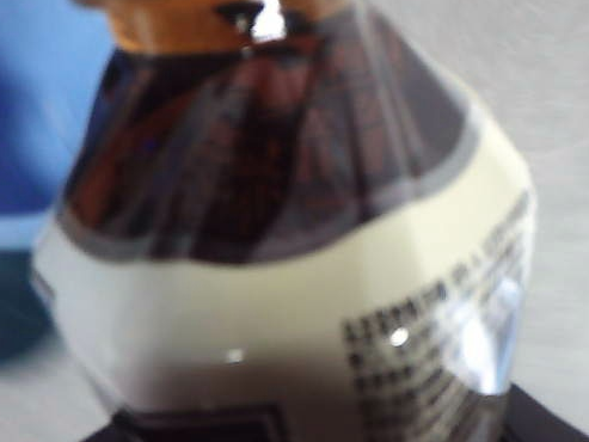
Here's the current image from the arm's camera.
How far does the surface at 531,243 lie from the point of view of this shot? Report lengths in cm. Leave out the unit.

42.0

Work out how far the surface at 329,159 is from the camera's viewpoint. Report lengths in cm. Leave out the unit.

19.8

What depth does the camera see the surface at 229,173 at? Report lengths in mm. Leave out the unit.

156

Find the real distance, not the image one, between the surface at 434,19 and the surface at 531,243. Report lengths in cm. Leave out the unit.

19.0

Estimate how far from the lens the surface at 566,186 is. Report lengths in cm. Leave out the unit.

45.4

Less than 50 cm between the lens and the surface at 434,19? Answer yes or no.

yes

